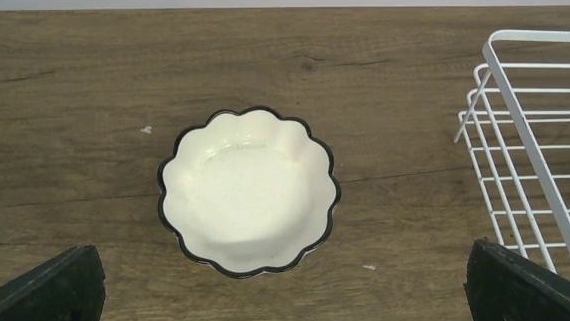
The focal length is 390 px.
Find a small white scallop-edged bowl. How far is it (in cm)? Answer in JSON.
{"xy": [250, 187], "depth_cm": 34.0}
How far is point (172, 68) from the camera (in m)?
0.413
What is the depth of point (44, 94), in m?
0.385
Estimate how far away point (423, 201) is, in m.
0.355
